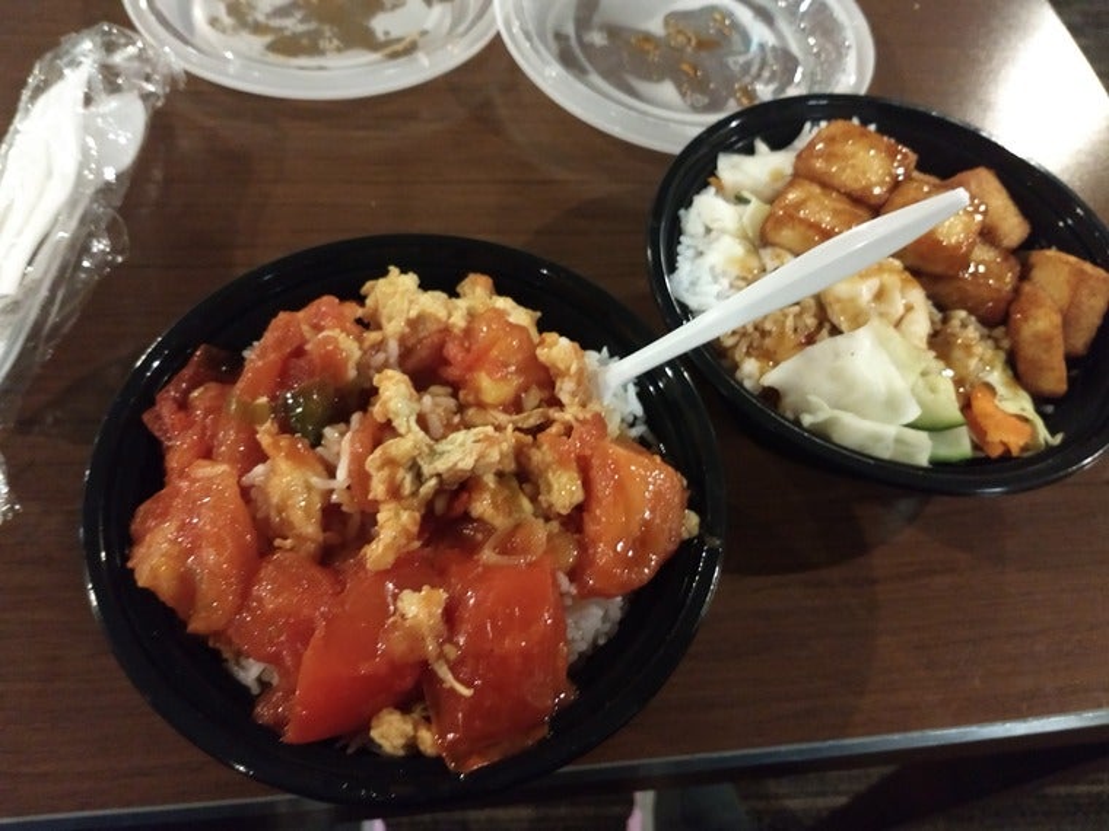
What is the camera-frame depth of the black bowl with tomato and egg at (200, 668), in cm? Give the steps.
Opposite edges: (82, 520), (724, 520)
Physical size across the view ≈ 19.3 cm
Size in the image = 724 - 82 = 642 px
Focal length ≈ 950 px
Depth = focal length · physical size / size in the image = 950 · 19.3 / 642 = 28.6 cm
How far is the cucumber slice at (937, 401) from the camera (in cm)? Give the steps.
Opposite edges: (937, 370), (937, 430)
Physical size across the view ≈ 2.3 cm
Size in the image = 430 - 370 = 60 px
Depth = focal length · physical size / size in the image = 950 · 2.3 / 60 = 36.4 cm
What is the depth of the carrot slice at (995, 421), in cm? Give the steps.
Opposite edges: (968, 396), (1028, 449)
Physical size across the view ≈ 3.1 cm
Size in the image = √((1028 - 968)² + (449 - 396)²) = 80 px
Depth = focal length · physical size / size in the image = 950 · 3.1 / 80 = 36.8 cm
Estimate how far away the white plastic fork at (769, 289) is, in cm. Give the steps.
Opposite edges: (599, 378), (967, 195)
Physical size across the view ≈ 13.0 cm
Size in the image = √((967 - 599)² + (378 - 195)²) = 411 px
Depth = focal length · physical size / size in the image = 950 · 13.0 / 411 = 30.0 cm
